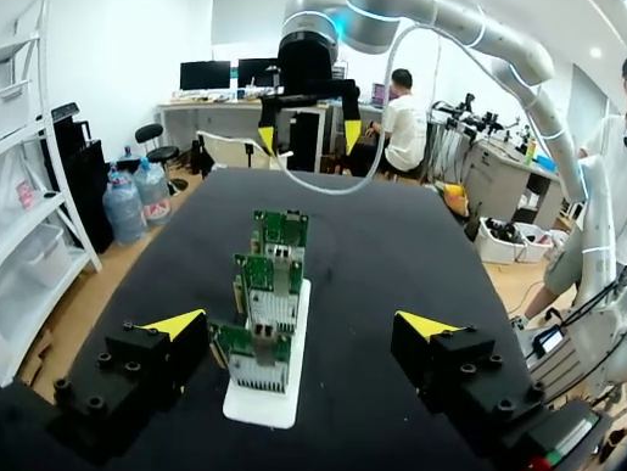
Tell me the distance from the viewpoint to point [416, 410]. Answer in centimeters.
23.8 cm
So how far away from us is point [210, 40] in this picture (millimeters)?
2314 mm
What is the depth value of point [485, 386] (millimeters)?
51 mm
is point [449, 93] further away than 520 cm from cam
No
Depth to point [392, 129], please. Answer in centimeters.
182.2 cm
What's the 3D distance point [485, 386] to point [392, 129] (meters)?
2.055 m
